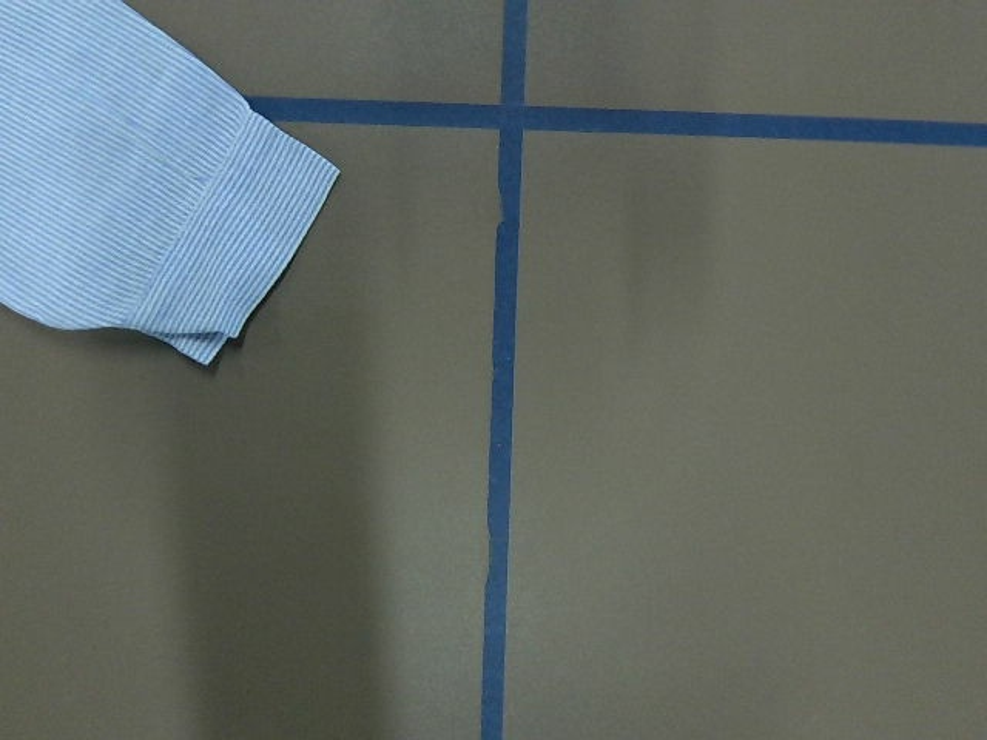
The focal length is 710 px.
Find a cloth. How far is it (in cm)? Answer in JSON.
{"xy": [159, 207], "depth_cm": 30.1}
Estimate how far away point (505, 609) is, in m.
0.322
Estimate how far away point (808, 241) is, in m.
0.312
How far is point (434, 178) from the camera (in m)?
0.304
